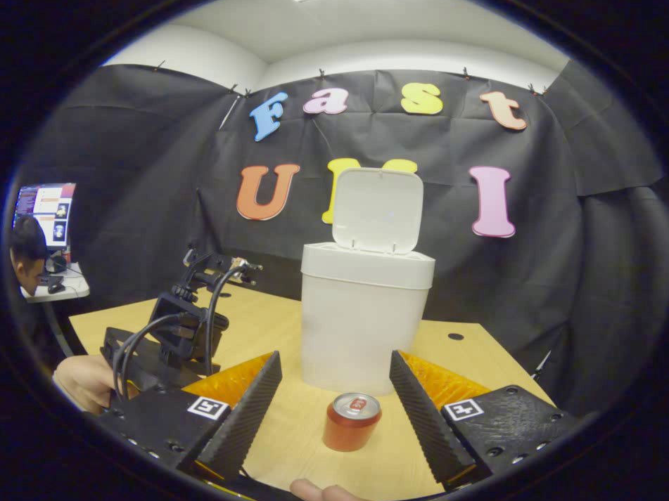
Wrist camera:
- farther from camera: the spot at pixel <206, 251> than the spot at pixel <338, 332>? Yes or no?
- yes
- For this image, determine the depth of the spot at pixel <482, 197>. Measure in cm. Reply in plain English.
- 65.0 cm, roughly.
- Checking: how far is the spot at pixel <345, 121> from the spot at pixel <450, 363>? Measure in cm. Reply in plain English.
- Just about 109.9 cm.
- Roughly how far is the spot at pixel <206, 251> from the spot at pixel <337, 374> in the actual scene? Measure in cm. Reply in plain English.
- About 97.4 cm, straight-line.
